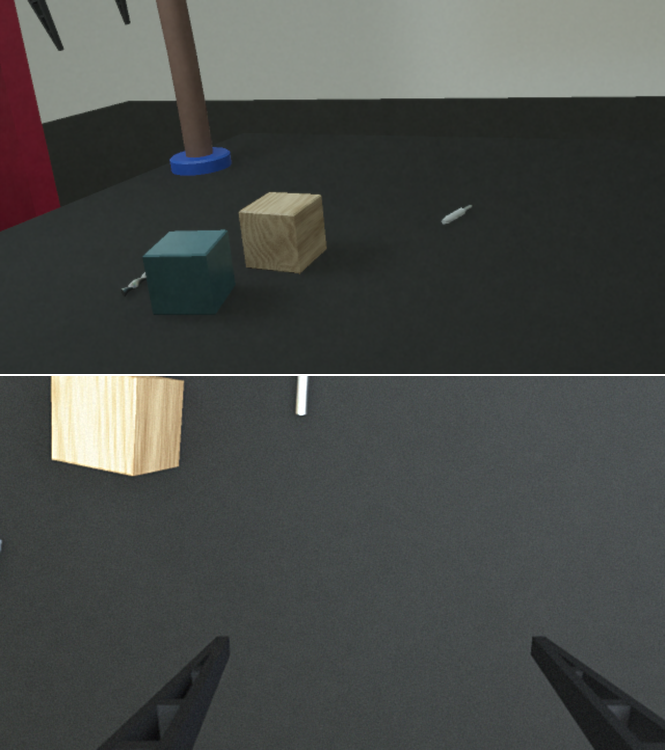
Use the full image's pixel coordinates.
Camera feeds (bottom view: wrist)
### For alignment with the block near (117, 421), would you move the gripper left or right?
left

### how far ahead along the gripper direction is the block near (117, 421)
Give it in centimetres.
19.6

